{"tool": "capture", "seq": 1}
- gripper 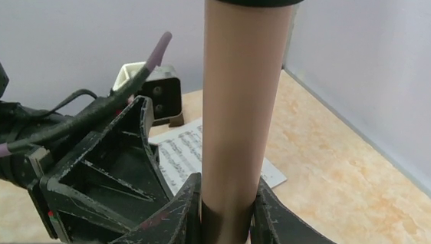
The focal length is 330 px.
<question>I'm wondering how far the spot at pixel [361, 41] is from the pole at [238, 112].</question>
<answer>Around 64.0 centimeters.</answer>
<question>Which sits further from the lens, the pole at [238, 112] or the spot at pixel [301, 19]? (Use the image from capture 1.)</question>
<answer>the spot at pixel [301, 19]</answer>
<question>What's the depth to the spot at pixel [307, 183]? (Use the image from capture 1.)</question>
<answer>The camera is 55.4 centimeters from the spot at pixel [307, 183].</answer>
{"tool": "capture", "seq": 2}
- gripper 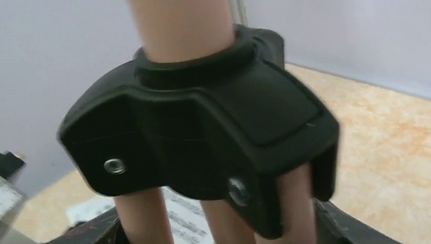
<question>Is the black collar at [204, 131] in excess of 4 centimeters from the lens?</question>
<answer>Yep</answer>
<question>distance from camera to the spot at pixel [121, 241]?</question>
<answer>It's 8.4 centimeters away.</answer>
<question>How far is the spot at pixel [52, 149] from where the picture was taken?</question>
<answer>About 63.8 centimeters from the camera.</answer>
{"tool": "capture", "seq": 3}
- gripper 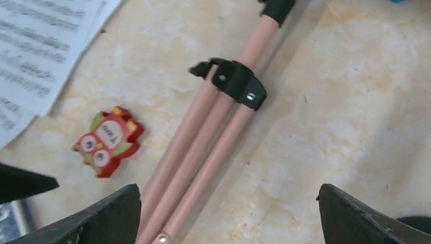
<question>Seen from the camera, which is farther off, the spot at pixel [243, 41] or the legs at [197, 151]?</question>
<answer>I'd go with the spot at pixel [243, 41].</answer>
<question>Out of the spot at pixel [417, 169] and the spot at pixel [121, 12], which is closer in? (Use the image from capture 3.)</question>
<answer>The spot at pixel [417, 169], by the look of it.</answer>
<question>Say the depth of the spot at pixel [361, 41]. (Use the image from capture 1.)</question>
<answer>64.0 centimeters, roughly.</answer>
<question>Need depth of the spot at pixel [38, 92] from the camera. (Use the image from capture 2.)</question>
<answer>The spot at pixel [38, 92] sits about 59.5 centimeters away.</answer>
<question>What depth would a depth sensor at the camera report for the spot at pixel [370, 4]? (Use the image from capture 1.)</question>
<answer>That's 60.2 centimeters.</answer>
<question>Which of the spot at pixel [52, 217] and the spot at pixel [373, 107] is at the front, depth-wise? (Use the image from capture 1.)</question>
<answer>The spot at pixel [52, 217] is closer to the camera.</answer>
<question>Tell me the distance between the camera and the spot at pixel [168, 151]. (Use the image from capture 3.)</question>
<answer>About 29.9 centimeters from the camera.</answer>
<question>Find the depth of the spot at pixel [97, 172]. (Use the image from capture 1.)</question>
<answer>The depth is 19.7 centimeters.</answer>
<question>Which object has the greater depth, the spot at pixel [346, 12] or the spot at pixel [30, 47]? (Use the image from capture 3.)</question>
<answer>It's the spot at pixel [30, 47].</answer>
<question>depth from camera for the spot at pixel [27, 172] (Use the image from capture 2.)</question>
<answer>61.8 centimeters, roughly.</answer>
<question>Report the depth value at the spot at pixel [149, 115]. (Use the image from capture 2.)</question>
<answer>Around 7.5 centimeters.</answer>
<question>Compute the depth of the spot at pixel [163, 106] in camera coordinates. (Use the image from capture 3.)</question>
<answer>36.7 centimeters, roughly.</answer>
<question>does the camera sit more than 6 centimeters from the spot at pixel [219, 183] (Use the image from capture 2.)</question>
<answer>Yep</answer>
